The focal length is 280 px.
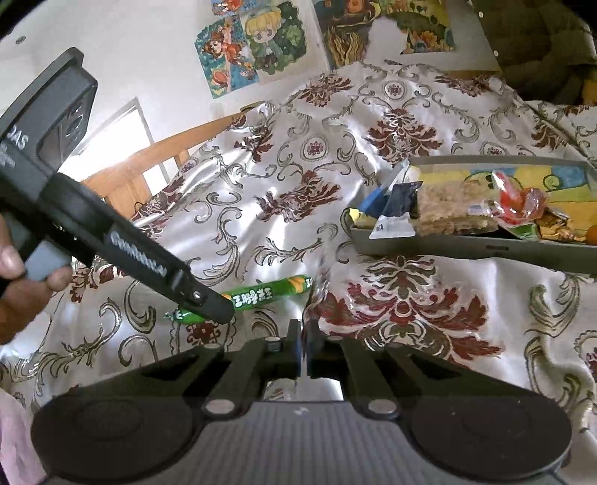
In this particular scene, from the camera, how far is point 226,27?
86.7 cm

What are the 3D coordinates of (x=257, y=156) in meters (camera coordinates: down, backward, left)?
(-0.245, -0.626, 0.106)

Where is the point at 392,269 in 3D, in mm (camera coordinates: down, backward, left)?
(10, -264, -90)

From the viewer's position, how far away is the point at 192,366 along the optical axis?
0.073 meters

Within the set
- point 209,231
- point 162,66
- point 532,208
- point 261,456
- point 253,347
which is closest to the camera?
point 261,456

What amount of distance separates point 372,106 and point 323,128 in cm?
13.3

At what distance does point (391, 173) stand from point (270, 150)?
0.993ft

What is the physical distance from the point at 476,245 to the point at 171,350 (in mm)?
307

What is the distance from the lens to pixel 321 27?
809mm

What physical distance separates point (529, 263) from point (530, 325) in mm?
65

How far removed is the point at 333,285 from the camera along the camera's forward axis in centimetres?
26.4

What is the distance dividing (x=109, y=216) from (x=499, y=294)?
275 mm

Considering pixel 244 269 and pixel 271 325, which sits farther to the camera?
pixel 244 269

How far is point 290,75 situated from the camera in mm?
966

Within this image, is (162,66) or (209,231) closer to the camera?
(209,231)

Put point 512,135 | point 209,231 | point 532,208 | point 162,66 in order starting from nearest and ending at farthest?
point 532,208 → point 209,231 → point 512,135 → point 162,66

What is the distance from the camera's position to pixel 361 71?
0.645 meters

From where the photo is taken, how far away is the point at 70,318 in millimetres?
236

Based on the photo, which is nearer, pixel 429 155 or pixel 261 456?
pixel 261 456

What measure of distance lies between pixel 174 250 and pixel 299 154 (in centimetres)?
35.8

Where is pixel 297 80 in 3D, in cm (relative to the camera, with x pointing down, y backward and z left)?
(-73.7, -97.3, 1.6)

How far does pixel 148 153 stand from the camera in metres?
0.555

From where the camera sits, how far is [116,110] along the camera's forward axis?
1.218 m
